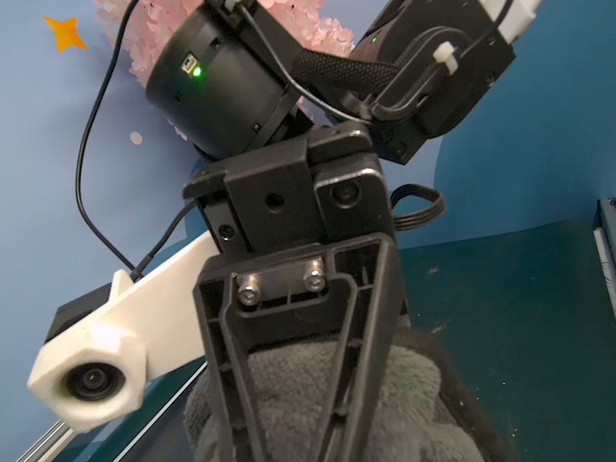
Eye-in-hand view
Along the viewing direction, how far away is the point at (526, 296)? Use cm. Maybe 44.9cm.
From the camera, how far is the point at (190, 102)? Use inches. Its depth is about 5.9in.
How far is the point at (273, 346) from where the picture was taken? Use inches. Around 3.5in.
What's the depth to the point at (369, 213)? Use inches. 3.4in or so.
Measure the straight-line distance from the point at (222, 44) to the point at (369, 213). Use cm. Approximately 10.1cm.
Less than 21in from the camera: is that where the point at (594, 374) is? yep
